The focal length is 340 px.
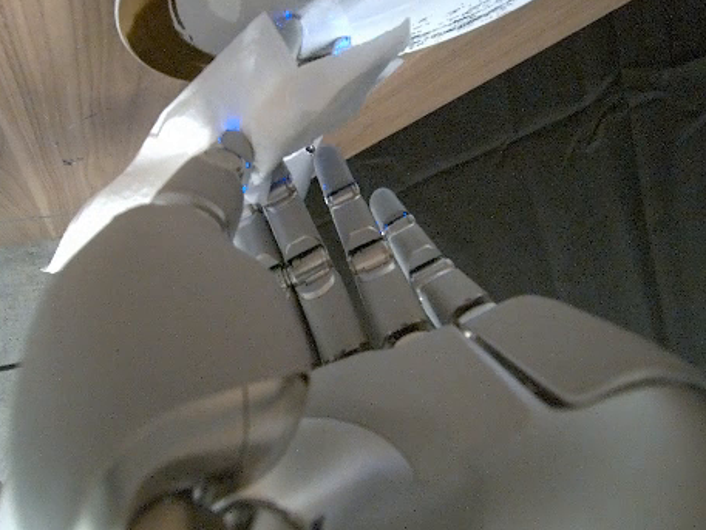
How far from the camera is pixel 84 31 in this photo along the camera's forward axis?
192 millimetres

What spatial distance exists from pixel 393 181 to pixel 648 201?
0.332m

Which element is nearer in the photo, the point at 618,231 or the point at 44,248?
the point at 618,231

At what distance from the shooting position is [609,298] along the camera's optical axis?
1.442 feet

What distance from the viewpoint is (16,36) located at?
17.8cm

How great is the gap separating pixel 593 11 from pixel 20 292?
105.1 cm

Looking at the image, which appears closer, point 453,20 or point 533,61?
point 453,20

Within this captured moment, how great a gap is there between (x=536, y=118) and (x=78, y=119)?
49.5 cm

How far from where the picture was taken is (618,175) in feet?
1.347

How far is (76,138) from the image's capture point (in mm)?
307

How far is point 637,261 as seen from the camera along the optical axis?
41.4 cm

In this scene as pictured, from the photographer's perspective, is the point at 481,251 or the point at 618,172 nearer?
the point at 618,172

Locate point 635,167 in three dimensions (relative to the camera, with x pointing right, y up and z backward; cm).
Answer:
(28.1, 9.0, -39.9)

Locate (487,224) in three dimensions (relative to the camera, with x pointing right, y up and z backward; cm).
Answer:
(18.4, 5.2, -52.3)

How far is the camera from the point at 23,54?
0.191m

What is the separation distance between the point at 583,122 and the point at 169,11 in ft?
1.390

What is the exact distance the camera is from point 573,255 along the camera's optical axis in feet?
1.491
